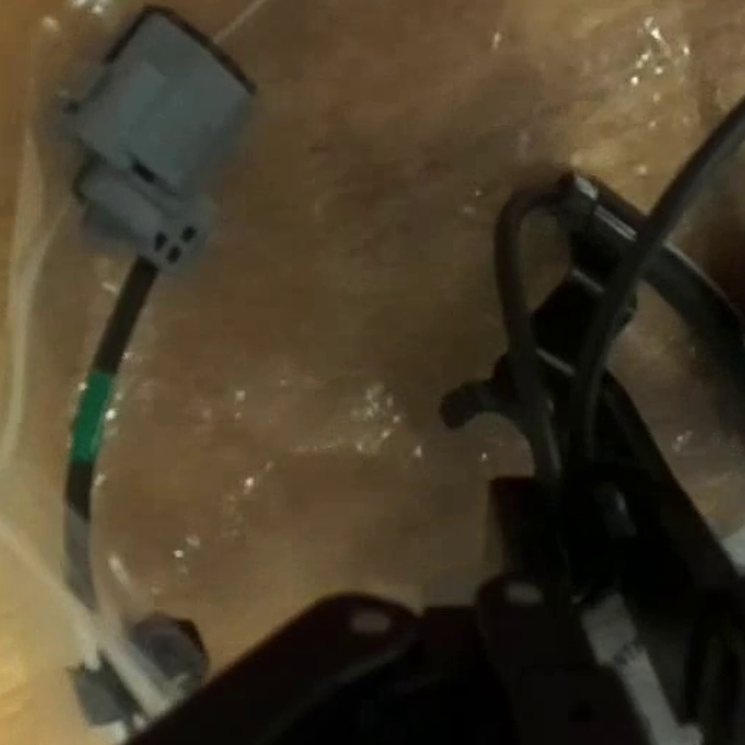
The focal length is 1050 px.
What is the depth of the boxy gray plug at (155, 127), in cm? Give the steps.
Physical size ~ 3.6 cm
Edge pixels: (101, 239), (201, 35)
Apparent size = sqrt((201 - 101)**2 + (239 - 35)**2) = 227 px
Distance = focal length * physical size / apparent size = 1050 * 3.6 / 227 = 16.7 cm
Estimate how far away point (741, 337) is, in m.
0.206
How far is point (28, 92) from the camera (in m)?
0.165
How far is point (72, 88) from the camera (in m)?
0.165
